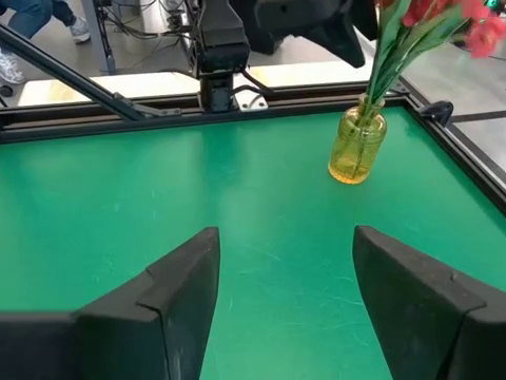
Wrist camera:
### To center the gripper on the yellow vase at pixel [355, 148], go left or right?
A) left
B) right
B) right

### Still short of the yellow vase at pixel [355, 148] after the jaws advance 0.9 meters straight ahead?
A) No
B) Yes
A) No

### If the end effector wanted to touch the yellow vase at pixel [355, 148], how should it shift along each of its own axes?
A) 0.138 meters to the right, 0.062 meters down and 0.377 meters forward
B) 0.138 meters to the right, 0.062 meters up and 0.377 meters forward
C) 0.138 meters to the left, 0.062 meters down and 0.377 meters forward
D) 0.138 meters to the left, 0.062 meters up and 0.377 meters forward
A) 0.138 meters to the right, 0.062 meters down and 0.377 meters forward

